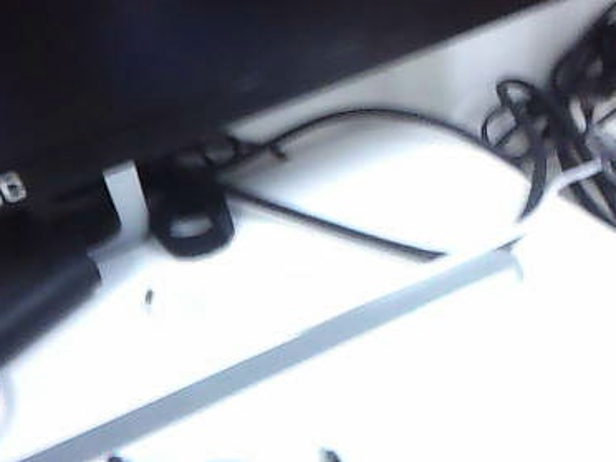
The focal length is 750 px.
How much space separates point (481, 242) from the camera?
1.044 ft

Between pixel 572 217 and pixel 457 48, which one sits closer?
pixel 572 217

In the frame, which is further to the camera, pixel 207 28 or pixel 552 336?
pixel 552 336

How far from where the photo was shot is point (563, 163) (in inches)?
15.72

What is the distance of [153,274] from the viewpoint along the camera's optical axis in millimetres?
351

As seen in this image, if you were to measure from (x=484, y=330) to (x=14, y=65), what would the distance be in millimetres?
189

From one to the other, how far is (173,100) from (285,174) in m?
0.14

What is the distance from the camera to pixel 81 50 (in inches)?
9.35

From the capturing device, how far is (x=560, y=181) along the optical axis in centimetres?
34.8

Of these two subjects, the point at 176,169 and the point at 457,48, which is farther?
the point at 457,48

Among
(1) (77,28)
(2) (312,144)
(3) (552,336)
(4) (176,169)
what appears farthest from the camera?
(2) (312,144)

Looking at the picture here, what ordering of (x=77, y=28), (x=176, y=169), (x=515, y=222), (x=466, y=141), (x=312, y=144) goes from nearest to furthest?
(x=77, y=28), (x=515, y=222), (x=176, y=169), (x=466, y=141), (x=312, y=144)

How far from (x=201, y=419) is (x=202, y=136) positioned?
0.331 ft

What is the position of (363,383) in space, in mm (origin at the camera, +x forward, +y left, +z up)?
(276, -20, -55)

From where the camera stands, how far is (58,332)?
12.97 inches

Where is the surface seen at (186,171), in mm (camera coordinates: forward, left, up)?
(366, 60, 29)

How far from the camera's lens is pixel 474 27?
11.78 inches

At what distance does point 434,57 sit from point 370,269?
0.532 ft

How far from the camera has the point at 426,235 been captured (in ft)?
1.10

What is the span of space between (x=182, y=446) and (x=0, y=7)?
157mm

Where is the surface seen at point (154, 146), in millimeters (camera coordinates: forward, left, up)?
(267, 55, 30)

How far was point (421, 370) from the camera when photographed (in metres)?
0.28

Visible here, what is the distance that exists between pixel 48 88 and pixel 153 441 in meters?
0.12
